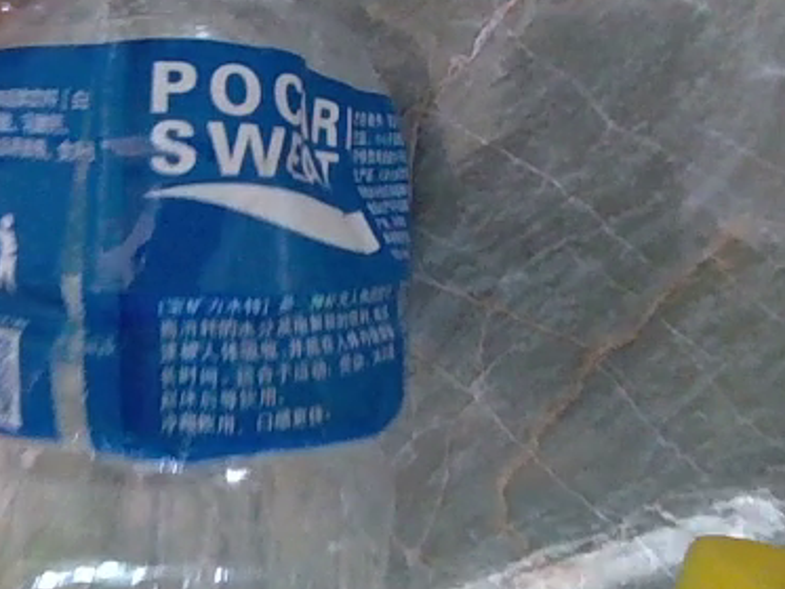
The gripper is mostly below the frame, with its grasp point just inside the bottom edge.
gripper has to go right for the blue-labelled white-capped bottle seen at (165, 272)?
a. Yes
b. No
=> b
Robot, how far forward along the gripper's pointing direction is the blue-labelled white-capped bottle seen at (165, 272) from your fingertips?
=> 1.2 cm
